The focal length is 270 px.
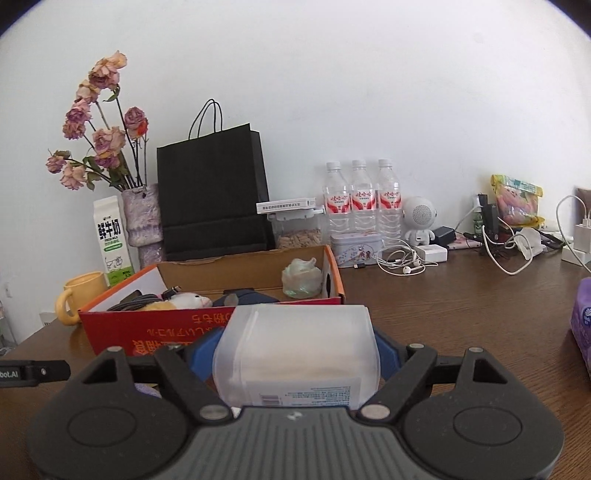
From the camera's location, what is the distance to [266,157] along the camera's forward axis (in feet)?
2.128

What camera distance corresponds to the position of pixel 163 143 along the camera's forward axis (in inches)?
25.52

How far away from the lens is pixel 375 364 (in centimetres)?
10.6

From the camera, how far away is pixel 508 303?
0.310 meters

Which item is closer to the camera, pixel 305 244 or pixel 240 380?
pixel 240 380

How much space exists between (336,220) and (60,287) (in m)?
1.101

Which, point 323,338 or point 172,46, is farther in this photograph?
point 172,46

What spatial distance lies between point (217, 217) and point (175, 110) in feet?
1.194

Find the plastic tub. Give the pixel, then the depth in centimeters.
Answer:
(297, 351), 10.9 centimeters

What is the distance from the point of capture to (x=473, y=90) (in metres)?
0.542

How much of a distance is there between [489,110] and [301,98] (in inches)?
21.79

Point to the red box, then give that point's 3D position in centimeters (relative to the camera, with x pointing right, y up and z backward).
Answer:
(148,329), at (-16.1, -6.8, -26.4)

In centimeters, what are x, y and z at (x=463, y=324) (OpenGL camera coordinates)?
(20.6, -7.1, -29.0)

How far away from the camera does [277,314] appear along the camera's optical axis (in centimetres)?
12.9

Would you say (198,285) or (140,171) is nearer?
(198,285)

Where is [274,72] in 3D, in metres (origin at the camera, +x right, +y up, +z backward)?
(-0.055, 0.503, -0.583)

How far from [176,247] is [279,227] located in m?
0.254

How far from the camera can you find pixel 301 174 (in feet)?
2.144

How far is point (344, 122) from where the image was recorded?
24.00 inches
